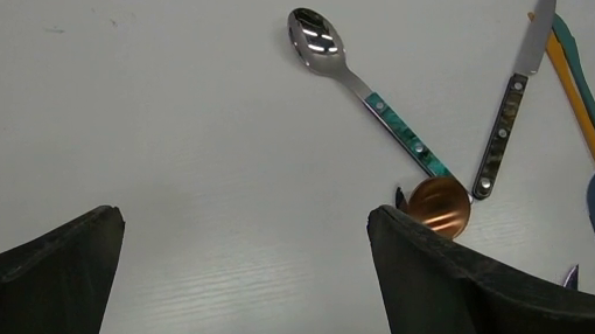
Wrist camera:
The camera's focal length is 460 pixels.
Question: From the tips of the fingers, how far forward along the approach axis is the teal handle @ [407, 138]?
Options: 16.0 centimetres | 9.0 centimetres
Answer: 16.0 centimetres

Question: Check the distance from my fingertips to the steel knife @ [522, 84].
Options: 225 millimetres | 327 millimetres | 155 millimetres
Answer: 327 millimetres

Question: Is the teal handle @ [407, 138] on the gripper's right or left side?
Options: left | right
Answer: right

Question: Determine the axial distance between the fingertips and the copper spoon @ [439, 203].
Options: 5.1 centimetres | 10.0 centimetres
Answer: 10.0 centimetres

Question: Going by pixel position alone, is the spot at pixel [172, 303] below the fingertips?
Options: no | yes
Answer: yes

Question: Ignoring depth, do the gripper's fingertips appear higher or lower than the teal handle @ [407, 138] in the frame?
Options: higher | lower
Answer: lower

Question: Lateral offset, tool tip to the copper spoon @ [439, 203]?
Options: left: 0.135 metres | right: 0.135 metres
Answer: right: 0.135 metres

